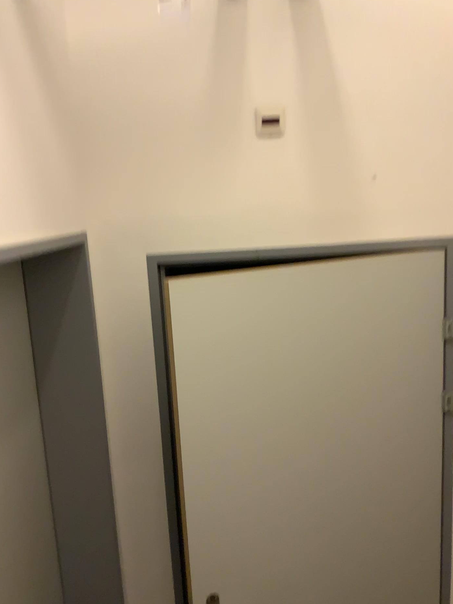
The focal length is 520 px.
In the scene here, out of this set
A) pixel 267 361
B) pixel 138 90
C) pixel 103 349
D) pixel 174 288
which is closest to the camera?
pixel 174 288

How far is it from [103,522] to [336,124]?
148 cm

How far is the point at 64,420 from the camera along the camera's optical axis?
1.64 m

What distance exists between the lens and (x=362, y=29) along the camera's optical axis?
1540 mm

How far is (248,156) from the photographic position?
1.61 m

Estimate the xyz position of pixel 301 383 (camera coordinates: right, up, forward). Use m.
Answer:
(0.22, -0.24, 1.50)

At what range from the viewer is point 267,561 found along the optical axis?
1.55 meters

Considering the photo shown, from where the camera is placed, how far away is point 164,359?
1.62m

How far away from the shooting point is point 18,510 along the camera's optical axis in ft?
4.73

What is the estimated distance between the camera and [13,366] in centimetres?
145

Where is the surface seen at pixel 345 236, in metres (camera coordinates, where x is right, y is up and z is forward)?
(0.38, 0.21, 1.66)

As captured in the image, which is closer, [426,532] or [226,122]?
[226,122]

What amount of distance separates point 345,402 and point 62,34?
1400 millimetres

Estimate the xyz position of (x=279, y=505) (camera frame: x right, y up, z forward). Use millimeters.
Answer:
(157, -600, 1536)

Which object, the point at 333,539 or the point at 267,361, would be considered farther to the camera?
the point at 333,539

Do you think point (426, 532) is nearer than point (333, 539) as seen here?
No

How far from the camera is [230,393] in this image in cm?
142

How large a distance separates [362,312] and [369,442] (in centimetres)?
42

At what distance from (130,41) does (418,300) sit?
46.8 inches

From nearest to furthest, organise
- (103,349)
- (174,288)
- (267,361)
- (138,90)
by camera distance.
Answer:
(174,288) < (267,361) < (138,90) < (103,349)

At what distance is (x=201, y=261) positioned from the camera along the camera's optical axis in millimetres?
1388

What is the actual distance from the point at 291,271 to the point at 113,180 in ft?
2.11

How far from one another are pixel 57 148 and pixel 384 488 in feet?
4.77
